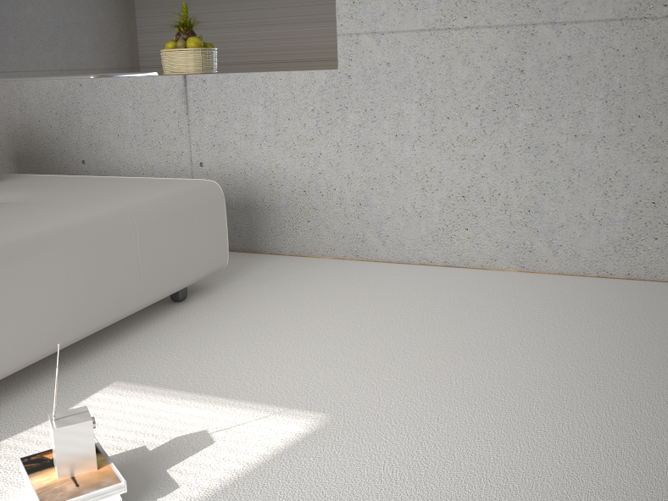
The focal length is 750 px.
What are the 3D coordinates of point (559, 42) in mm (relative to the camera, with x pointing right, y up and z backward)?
(1034, 953, -3383)

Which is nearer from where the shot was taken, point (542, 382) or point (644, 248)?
point (542, 382)

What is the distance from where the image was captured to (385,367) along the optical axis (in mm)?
2619

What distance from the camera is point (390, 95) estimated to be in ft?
12.3

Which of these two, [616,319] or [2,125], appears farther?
[2,125]

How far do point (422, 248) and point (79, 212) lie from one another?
69.7 inches

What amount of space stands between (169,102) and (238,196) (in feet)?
2.23

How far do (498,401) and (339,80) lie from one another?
207cm

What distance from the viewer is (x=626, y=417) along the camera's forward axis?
2.20m

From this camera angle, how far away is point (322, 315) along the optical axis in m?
3.17

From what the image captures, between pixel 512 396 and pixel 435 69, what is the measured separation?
6.06 ft

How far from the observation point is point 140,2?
890 cm

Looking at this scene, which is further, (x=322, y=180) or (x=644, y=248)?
(x=322, y=180)

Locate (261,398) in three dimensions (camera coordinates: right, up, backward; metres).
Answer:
(-0.23, -0.47, -2.42)

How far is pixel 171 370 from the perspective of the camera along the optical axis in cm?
267

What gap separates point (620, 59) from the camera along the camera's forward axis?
3.30 m

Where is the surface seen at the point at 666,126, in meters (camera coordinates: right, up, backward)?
(1.48, 0.55, -3.30)

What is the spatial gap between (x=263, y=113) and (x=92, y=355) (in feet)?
5.75

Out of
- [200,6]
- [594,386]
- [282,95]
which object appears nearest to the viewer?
[594,386]

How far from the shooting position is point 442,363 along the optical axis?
264 centimetres

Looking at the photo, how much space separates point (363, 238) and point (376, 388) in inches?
64.2

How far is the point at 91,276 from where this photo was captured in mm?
2729

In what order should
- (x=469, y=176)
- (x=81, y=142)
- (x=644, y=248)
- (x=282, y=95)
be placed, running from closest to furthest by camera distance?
(x=644, y=248)
(x=469, y=176)
(x=282, y=95)
(x=81, y=142)
